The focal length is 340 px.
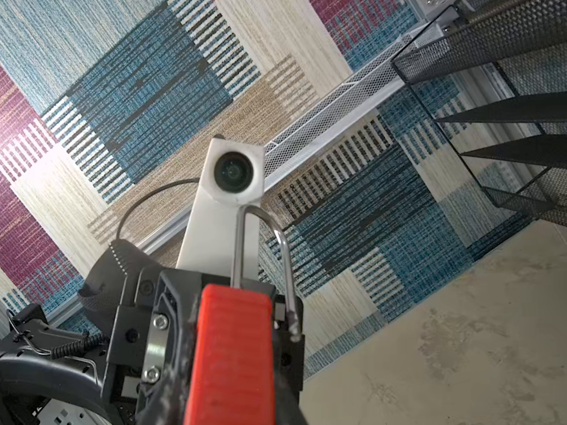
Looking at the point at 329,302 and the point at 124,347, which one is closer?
the point at 124,347

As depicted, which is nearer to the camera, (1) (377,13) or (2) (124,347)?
(2) (124,347)

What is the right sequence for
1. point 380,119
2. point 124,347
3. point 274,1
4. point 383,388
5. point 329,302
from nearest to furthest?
point 124,347 → point 383,388 → point 274,1 → point 380,119 → point 329,302

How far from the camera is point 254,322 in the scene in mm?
92

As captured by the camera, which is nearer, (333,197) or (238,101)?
(238,101)

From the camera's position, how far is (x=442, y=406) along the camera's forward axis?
51.5 cm

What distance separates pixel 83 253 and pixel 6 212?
179 mm

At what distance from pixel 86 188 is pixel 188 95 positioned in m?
0.273

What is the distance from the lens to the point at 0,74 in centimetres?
57.1

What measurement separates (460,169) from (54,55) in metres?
0.821

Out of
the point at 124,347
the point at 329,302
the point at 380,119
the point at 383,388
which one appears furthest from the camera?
the point at 329,302

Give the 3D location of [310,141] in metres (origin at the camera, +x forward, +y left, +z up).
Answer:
(0.601, -0.042, 0.115)

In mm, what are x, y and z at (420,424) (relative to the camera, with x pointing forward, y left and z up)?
(511, -179, -268)

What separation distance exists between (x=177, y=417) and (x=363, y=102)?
58.6 cm

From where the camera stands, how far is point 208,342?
83mm

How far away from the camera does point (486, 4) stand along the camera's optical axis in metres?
0.531

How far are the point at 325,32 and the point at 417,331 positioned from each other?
0.533 meters

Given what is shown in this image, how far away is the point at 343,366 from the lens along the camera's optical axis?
0.681 meters

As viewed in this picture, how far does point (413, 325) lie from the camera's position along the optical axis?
2.192 feet

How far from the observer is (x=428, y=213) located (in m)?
0.752

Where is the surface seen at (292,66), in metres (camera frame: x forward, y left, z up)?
(0.658, -0.012, 0.262)

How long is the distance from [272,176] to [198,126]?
7.11 inches

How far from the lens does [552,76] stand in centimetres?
55.8
